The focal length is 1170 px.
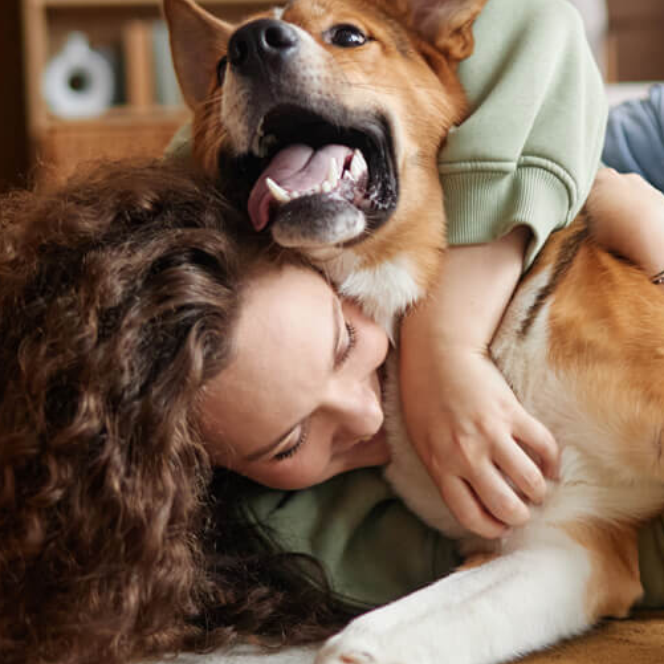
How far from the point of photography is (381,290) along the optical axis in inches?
51.7

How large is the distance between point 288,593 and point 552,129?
61 centimetres

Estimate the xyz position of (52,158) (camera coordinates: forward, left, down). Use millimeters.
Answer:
(4567, 1087, -675)

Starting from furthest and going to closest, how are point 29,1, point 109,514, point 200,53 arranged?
point 29,1
point 200,53
point 109,514

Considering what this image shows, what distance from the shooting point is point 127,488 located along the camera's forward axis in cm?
111

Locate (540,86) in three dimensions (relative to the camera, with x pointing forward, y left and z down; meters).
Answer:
(1.36, -0.24, -0.29)

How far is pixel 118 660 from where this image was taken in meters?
1.12

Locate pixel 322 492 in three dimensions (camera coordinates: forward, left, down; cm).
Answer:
(137, 1, 19)

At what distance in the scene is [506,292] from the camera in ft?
4.25

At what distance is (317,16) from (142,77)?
3506 mm

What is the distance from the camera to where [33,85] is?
4.68 meters

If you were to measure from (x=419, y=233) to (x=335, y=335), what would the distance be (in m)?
0.18

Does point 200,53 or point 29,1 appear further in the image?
point 29,1

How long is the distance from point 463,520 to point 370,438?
0.46 feet

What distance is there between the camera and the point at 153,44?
4742mm

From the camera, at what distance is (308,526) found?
1.34 m

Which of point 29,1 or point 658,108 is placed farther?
point 29,1

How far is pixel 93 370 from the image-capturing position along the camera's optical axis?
108 centimetres

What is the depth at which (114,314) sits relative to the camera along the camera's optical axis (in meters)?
1.11

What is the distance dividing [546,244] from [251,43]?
0.41m

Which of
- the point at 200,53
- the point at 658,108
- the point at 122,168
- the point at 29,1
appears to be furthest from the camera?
the point at 29,1

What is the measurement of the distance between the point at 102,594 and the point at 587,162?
721 millimetres

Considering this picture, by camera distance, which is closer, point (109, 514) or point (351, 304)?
point (109, 514)
